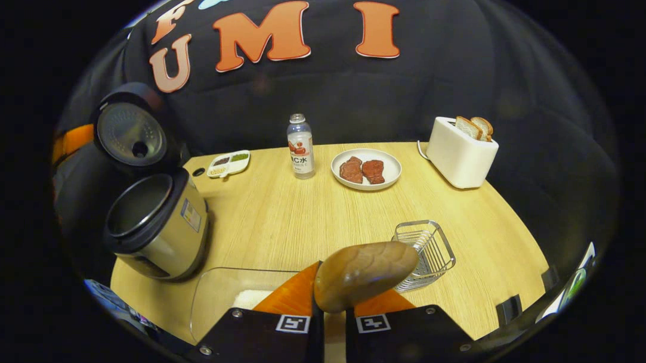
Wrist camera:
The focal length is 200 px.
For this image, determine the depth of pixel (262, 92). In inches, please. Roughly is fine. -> It's about 24 inches away.
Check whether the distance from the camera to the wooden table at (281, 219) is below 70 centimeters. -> Yes.
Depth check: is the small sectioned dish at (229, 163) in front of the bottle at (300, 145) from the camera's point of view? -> No.
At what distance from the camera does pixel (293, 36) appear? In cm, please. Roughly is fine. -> About 47 centimeters from the camera.
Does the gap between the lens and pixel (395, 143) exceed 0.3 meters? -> Yes.
